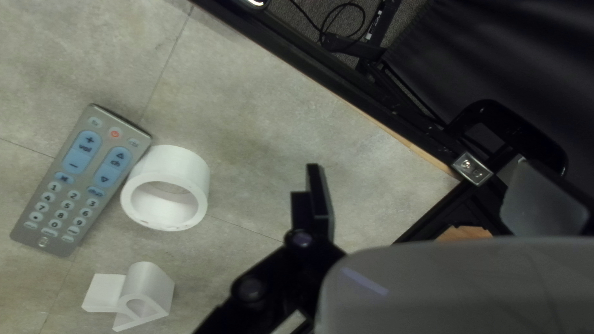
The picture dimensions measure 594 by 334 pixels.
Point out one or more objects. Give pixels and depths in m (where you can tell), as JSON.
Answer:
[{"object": "white ring", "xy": [167, 188]}, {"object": "grey remote", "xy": [81, 179], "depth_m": 0.263}]

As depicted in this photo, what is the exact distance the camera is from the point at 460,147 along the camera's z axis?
1.053ft

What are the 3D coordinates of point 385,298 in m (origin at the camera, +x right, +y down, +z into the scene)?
(0.019, 0.027, 0.070)

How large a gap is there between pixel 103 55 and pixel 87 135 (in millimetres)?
59

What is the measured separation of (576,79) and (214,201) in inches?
26.68

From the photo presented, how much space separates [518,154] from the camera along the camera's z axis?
1.053ft

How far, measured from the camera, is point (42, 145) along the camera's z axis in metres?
0.27

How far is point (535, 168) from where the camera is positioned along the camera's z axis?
135mm

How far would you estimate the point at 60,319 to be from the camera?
1.312 ft

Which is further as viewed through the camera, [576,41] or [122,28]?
[576,41]

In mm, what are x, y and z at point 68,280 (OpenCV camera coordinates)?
(-246, 122, 363)

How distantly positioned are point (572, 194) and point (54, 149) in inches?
13.03

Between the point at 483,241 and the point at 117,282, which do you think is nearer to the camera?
the point at 483,241

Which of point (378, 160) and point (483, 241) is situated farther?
point (378, 160)

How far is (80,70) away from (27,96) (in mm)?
47

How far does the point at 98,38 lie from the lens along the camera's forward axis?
0.743 ft

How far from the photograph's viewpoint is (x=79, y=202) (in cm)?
27.4

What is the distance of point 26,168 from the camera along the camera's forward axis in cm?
27.6
